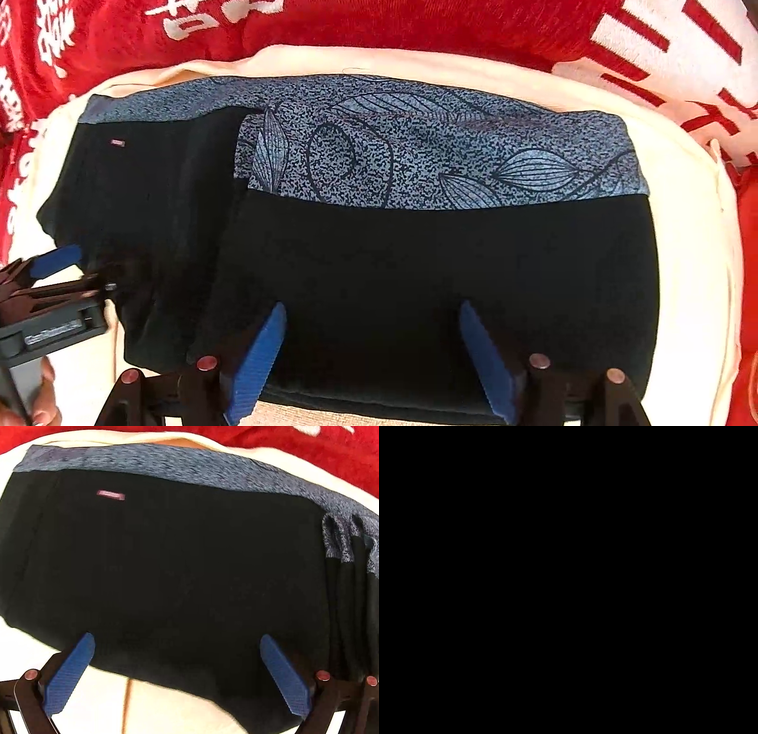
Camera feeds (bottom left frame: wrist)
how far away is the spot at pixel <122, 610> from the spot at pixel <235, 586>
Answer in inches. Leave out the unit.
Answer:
3.4
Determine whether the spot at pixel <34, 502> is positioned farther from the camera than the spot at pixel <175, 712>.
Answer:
yes
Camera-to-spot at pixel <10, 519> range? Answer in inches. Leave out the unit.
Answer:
6.1
